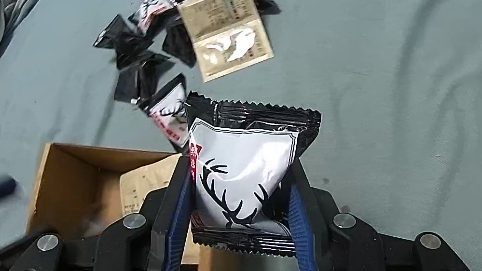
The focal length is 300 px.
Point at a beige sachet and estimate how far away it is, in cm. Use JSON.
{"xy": [229, 29], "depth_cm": 31.4}
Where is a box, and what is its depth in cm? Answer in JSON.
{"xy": [70, 178], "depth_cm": 24.8}
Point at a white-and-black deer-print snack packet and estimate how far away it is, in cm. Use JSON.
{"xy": [244, 169], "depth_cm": 9.9}
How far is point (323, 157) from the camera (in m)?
0.232
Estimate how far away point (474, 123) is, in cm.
19.3
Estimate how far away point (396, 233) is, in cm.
18.0
